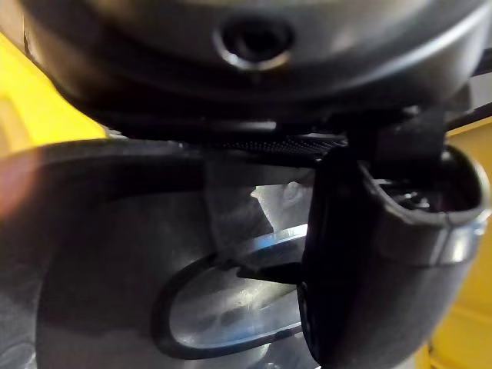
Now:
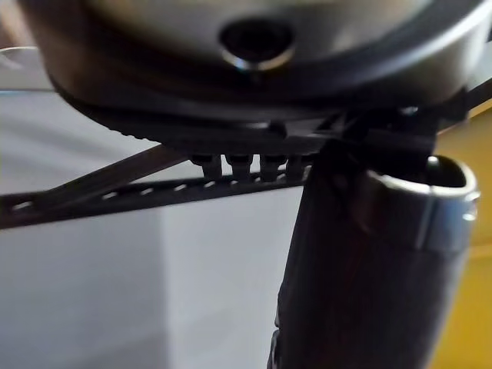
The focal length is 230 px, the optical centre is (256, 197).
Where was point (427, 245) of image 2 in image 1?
on the gripper
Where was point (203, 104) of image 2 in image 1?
on the gripper
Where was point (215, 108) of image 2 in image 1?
on the gripper
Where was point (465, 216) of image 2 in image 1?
moved
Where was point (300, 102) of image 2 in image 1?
on the gripper
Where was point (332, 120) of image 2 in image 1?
on the gripper
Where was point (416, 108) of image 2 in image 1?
on the gripper
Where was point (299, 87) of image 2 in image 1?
on the gripper
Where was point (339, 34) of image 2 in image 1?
on the gripper
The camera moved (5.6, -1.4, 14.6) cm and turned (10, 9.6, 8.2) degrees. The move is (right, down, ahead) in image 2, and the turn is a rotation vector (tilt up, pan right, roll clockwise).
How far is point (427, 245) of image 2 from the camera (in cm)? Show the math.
Same point in image 1: it moves with the camera, so can't triangulate
Depth ≈ 4.9 cm
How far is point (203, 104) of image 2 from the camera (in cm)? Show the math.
Same point in image 1: it moves with the camera, so can't triangulate
Depth ≈ 4.8 cm
